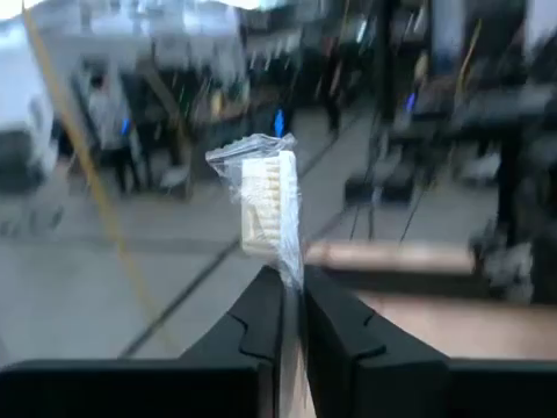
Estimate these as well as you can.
Of the pair point x=66, y=156 and point x=41, y=286, the one farther out is point x=66, y=156.
The Euclidean distance from point x=53, y=122 to point x=66, y=156 measures 1.4 feet.
The camera is separated from point x=504, y=290 by 1.8 feet.
A straight line from point x=65, y=262 to point x=228, y=275 would be 4.9 feet long.
The distance from the camera to point x=53, y=122 exceeds that to point x=228, y=275 by 6.2 feet.
The estimated depth of point x=65, y=262 from the camera is 9.6 feet.
From the lens, point x=210, y=50 is about 14.1 feet away.
